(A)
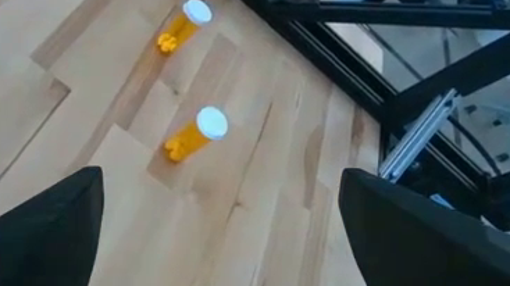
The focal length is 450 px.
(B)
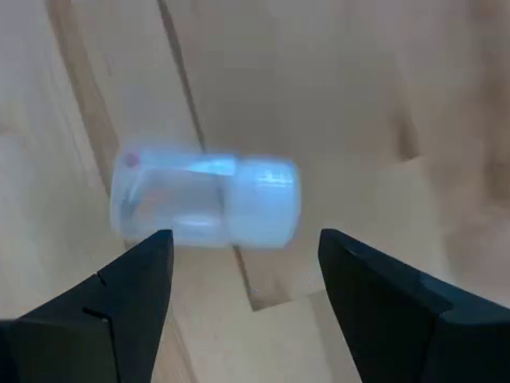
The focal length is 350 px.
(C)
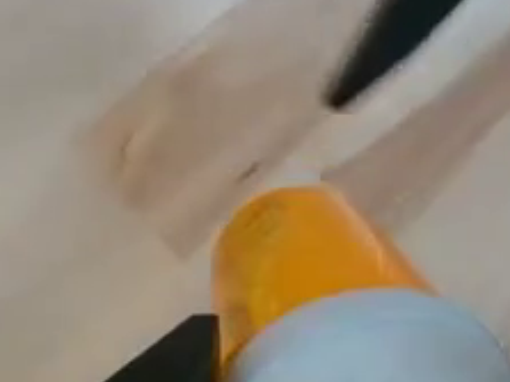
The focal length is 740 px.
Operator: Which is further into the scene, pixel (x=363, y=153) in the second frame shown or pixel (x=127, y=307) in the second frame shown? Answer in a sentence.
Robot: Pixel (x=363, y=153) in the second frame shown is deeper.
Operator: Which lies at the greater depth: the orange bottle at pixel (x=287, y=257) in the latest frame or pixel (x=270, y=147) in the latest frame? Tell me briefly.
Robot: Looks like pixel (x=270, y=147) in the latest frame.
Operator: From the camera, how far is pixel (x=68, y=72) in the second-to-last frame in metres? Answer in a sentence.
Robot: The camera is 0.140 metres from pixel (x=68, y=72) in the second-to-last frame.
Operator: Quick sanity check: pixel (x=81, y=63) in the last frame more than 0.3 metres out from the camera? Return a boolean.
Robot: false
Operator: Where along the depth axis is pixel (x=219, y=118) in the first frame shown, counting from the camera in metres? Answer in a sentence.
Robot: It's roughly 0.360 metres from the lens.
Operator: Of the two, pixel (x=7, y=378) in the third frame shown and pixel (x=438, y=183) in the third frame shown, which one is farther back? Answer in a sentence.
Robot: The more distant is pixel (x=438, y=183) in the third frame shown.
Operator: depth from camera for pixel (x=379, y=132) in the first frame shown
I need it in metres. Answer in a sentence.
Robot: I'd estimate 0.657 metres.
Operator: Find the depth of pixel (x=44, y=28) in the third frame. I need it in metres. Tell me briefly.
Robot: Looks like 0.195 metres.
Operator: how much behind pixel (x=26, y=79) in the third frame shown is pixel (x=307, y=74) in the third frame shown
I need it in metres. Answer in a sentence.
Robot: My estimate is 0.034 metres.
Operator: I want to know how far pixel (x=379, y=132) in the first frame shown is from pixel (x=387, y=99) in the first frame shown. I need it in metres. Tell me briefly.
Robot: Around 0.050 metres.
